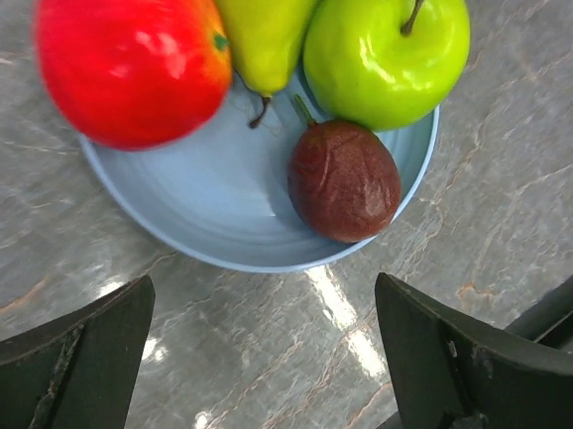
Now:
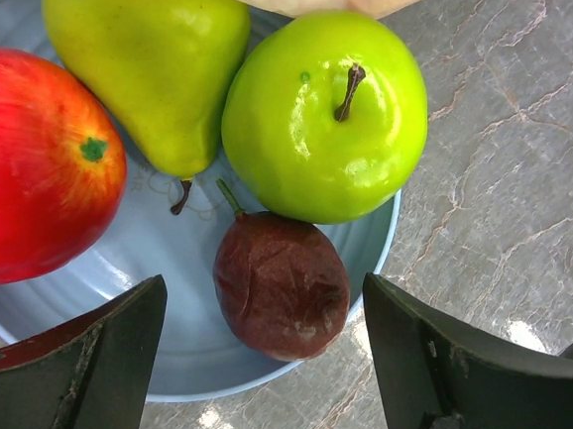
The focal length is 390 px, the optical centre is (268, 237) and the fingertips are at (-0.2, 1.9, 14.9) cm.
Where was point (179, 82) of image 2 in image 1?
[281, 2]
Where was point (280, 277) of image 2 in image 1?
[353, 156]
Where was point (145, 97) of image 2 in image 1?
[255, 12]
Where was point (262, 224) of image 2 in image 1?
[334, 124]
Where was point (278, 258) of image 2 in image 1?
[351, 142]
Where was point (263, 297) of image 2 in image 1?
[339, 173]
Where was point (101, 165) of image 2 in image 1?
[222, 56]
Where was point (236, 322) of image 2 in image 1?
[311, 199]
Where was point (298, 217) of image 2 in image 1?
[364, 119]
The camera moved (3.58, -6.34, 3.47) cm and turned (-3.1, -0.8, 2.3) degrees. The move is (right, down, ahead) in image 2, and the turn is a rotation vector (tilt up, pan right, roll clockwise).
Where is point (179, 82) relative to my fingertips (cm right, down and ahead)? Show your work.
Same point in image 1: (281, 2)
Lens distortion: small
Without the rotation = (281, 2) rotated by (3.1, 0.8, -2.3) degrees = (277, -28)
Parallax in y = -28 − 82 = -110 px
Pixels from centre = -28 − 237 = -265 px
Depth = (focal length × move down − pixels from centre × move ahead) / parallax = (390 × (-6.34) − (-265) × 3.47) / (-110) = (-2472.6 − (-919.55)) / (-110) = -1553.05 / (-110) = 14.1 cm
Right of the camera = (x − centre x) × depth / focal length = (179 − 268) × 14.1 / 390 = -3.2 cm
Down from the camera = (y − centre y) × depth / focal length = (82 − 237) × 14.1 / 390 = -5.6 cm
Offset = (right, down, depth) − fingertips = (-3.2, -5.6, 14.1) − (-0.2, 1.9, 14.9) = (-3.0, -7.5, -0.8) cm
Between the fingers? no
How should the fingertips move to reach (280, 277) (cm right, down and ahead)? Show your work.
Same point in image 1: (353, 156)
Lens distortion: small
Without the rotation = (353, 156) rotated by (3.1, 0.8, -2.3) degrees = (356, 130)
Parallax in y = 130 − 277 = -147 px
Pixels from centre = 130 − 237 = -107 px
Depth = (focal length × move down − pixels from centre × move ahead) / parallax = (390 × (-6.34) − (-107) × 3.47) / (-147) = (-2472.6 − (-371.29)) / (-147) = -2101.31 / (-147) = 14.3 cm
Right of the camera = (x − centre x) × depth / focal length = (280 − 268) × 14.3 / 390 = 0.4 cm
Down from the camera = (y − centre y) × depth / focal length = (277 − 237) × 14.3 / 390 = 1.5 cm
Offset = (right, down, depth) − fingertips = (0.4, 1.5, 14.3) − (-0.2, 1.9, 14.9) = (0.6, -0.4, -0.6) cm
Between the fingers? yes
